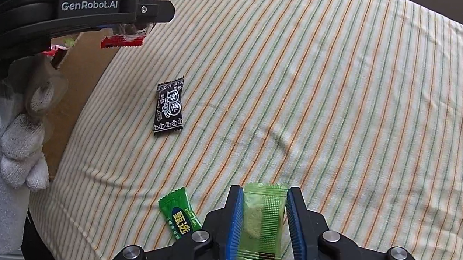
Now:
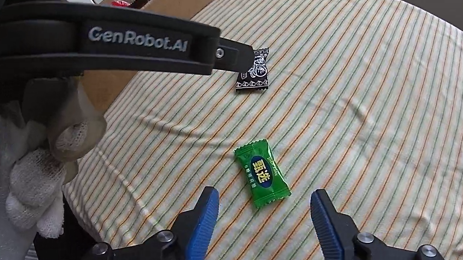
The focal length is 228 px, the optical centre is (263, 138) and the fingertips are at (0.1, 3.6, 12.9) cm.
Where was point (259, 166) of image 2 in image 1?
[179, 218]
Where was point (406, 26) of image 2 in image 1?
[346, 14]
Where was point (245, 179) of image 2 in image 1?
[170, 231]
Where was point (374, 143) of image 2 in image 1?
[300, 177]
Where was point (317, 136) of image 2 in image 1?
[234, 178]
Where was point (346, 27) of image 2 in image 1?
[270, 32]
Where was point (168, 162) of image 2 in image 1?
[110, 214]
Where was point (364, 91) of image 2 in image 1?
[288, 112]
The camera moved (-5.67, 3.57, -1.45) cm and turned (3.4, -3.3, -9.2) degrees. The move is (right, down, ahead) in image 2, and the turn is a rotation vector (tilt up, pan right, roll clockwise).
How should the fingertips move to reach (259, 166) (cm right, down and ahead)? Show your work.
Same point in image 1: (179, 218)
Lens distortion: too large to triangulate
Depth ≈ 16.1 cm
Right of the camera = (x - centre x) × depth / focal length = (259 - 263) × 16.1 / 228 = -0.3 cm
Down from the camera = (y - centre y) × depth / focal length = (166 - 138) × 16.1 / 228 = 2.0 cm
Offset = (right, down, depth) - fingertips = (-0.3, 2.0, 16.1) - (0.1, 3.6, 12.9) = (-0.4, -1.6, 3.2) cm
Would the fingertips close on that exact spot? no
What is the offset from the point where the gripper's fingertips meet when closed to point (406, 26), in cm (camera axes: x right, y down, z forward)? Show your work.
Same point in image 1: (346, 14)
Lens distortion: too large to triangulate
Depth ≈ 20.0 cm
Right of the camera ≈ 16.5 cm
Down from the camera ≈ -12.8 cm
Offset = (right, down, depth) - fingertips = (16.5, -12.8, 20.0) - (0.1, 3.6, 12.9) = (16.4, -16.4, 7.1) cm
Would the fingertips close on that exact spot? no
